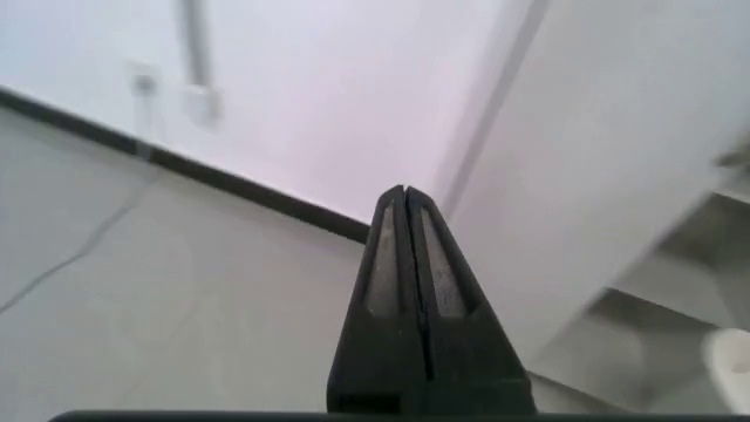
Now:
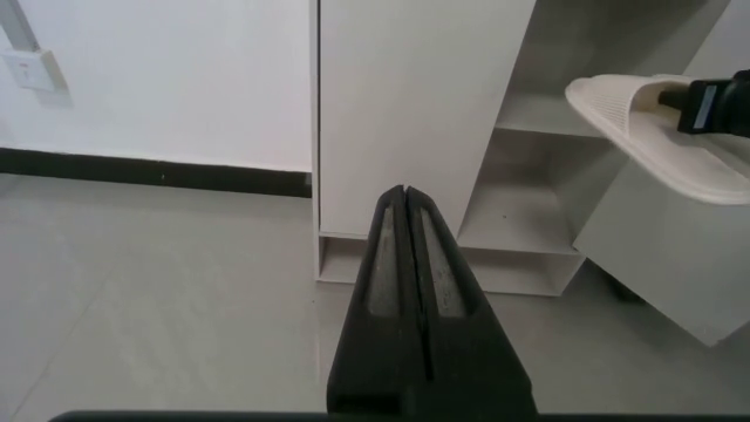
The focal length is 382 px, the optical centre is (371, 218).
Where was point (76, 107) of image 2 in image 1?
[221, 133]
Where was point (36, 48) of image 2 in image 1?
[203, 84]
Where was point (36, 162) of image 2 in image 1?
[177, 163]
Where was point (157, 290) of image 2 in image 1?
[247, 310]
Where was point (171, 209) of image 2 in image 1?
[271, 234]
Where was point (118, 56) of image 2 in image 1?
[268, 106]
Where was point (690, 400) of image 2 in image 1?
out of view
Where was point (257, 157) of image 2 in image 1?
[354, 210]
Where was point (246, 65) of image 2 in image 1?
[370, 140]
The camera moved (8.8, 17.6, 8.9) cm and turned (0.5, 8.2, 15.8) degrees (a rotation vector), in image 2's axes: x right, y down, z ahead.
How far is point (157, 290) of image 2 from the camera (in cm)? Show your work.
Same point in image 1: (247, 310)
Lens distortion: small
Corrected for the turn = (247, 310) rotated by (-0.5, -8.2, -15.8) degrees = (216, 358)
Parallax in y = 358 - 290 = 68 px
Pixels from centre = 358 - 218 = 140 px
Depth = (focal length * move down - pixels from centre * move ahead) / parallax = (382 * 17.6 - 140 * 8.9) / 68 = (6723.2 - 1246) / 68 = 5477.2 / 68 = 80.5 cm
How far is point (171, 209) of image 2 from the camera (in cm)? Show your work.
Same point in image 1: (271, 234)
Lens distortion: small
Corrected for the turn = (271, 234) rotated by (-0.5, -8.2, -15.8) degrees = (220, 274)
Parallax in y = 274 - 209 = 65 px
Pixels from centre = 274 - 218 = 56 px
Depth = (focal length * move down - pixels from centre * move ahead) / parallax = (382 * 17.6 - 56 * 8.9) / 65 = (6723.2 - 498.4) / 65 = 6224.8 / 65 = 95.8 cm
